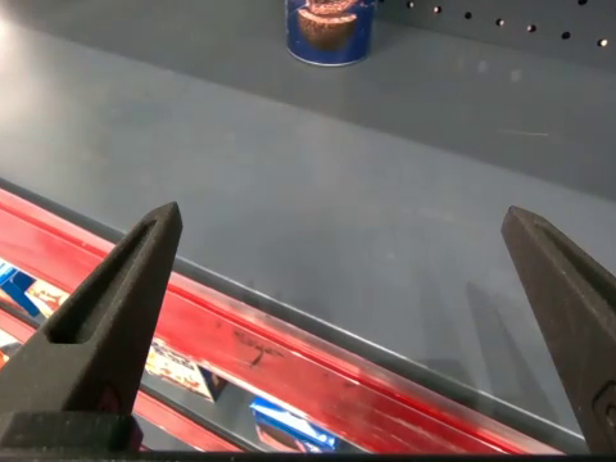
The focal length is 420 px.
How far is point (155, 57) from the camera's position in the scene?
0.295 meters

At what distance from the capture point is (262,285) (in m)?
0.180

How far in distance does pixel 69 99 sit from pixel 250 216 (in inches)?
6.22

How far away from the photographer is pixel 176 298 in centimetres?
18.5

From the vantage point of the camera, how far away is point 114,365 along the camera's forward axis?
81 millimetres

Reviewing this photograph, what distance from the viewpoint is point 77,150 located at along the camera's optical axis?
0.776 feet

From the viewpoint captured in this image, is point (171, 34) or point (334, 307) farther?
point (171, 34)

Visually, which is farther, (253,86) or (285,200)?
(253,86)

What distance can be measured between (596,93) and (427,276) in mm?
188

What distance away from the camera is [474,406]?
5.77 inches

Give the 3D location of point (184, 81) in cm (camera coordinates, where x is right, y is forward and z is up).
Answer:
(-8.1, 27.7, 9.8)

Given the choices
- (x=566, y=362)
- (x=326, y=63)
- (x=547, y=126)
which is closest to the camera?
(x=566, y=362)

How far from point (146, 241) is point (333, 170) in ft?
0.436

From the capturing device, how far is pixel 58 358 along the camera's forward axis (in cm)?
7.3

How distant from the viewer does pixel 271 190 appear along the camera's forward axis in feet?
0.702

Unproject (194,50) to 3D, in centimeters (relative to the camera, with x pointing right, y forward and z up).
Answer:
(-8.1, 30.1, 12.9)

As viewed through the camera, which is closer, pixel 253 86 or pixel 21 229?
pixel 21 229

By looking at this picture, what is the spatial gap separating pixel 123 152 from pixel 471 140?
0.193 m

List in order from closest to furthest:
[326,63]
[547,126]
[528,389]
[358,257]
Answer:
[528,389]
[358,257]
[547,126]
[326,63]

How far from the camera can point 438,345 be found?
0.158 meters

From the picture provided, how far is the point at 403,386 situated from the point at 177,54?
0.265 m

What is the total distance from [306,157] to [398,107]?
0.230 feet

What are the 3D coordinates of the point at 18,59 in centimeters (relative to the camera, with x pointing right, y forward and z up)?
(-20.5, 30.0, 12.2)
